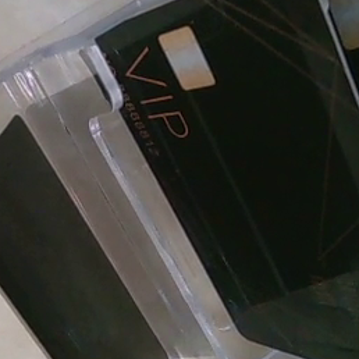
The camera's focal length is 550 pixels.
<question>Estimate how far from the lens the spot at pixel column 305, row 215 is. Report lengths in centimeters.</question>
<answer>10.0 centimeters</answer>
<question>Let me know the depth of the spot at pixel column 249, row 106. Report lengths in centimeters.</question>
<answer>9.3 centimeters</answer>
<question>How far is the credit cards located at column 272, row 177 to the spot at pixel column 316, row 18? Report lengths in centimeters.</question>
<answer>3.1 centimeters</answer>
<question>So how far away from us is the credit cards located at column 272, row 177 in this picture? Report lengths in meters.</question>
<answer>0.100 meters</answer>
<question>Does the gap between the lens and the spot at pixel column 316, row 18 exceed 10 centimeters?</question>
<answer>no</answer>
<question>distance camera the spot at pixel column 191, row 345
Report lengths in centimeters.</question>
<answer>16.6 centimeters</answer>
